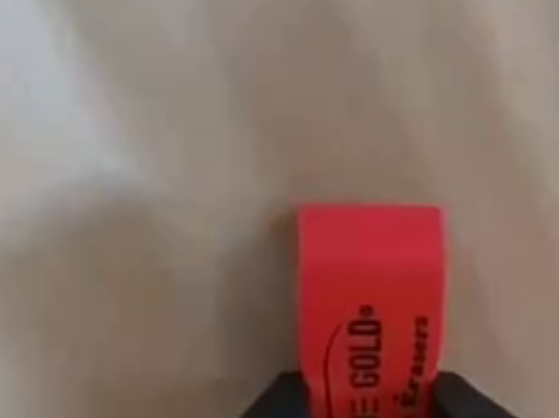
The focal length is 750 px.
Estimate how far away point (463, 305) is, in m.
0.112
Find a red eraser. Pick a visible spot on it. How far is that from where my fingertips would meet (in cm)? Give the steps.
Where the fingertips would meet: pixel (375, 406), depth ≈ 10.9 cm
Red eraser: pixel (373, 324), depth ≈ 9.7 cm
Forward = object depth − fingertip depth = 9.7 − 10.9 = -1.2 cm
Right of the fingertips ≈ -0.2 cm
Down from the fingertips ≈ -1.3 cm
Straight-line distance = √(forward² + right² + down²) = √((-1.2)² + (-0.2)² + (-1.3)²) = 1.8 cm
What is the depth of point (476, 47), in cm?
10.3
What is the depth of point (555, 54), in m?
0.103
